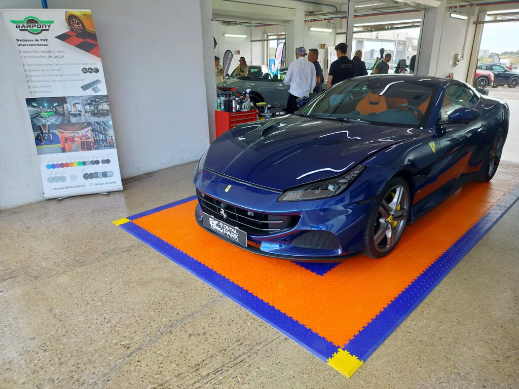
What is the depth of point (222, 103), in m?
5.281
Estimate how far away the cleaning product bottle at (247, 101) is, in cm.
534.4
